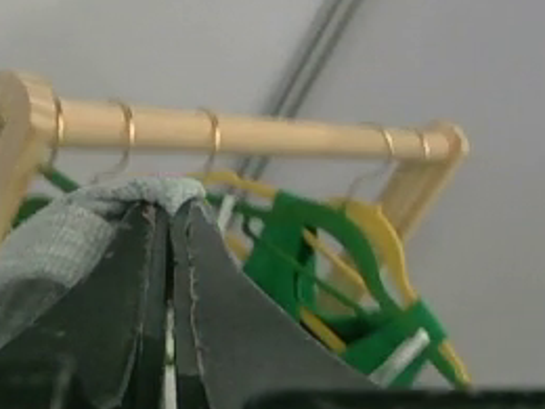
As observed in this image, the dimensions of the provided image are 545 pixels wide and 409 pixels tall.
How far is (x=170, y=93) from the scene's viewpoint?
0.986 meters

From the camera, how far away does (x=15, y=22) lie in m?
0.760

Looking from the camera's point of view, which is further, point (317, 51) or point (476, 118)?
point (317, 51)

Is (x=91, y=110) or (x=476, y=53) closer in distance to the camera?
(x=91, y=110)

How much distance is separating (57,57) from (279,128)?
0.350 meters

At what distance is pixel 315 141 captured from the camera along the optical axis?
61.7 cm

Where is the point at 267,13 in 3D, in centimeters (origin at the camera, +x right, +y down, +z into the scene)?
(-0.7, -23.8, 100.9)

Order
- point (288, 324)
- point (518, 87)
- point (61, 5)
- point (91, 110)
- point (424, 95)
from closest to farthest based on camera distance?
point (288, 324) → point (91, 110) → point (61, 5) → point (518, 87) → point (424, 95)

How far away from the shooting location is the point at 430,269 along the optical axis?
0.969m

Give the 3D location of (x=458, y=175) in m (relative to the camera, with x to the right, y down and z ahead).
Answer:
(0.203, -0.035, 0.947)

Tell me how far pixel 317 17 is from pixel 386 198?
330 millimetres

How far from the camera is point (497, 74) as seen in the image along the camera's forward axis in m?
0.911

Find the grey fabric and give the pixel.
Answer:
(32, 269)

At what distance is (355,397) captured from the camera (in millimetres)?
35

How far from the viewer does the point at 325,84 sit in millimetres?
1058

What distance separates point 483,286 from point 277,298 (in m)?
0.240

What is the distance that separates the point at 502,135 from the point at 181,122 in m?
0.510

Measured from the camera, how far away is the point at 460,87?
941 mm
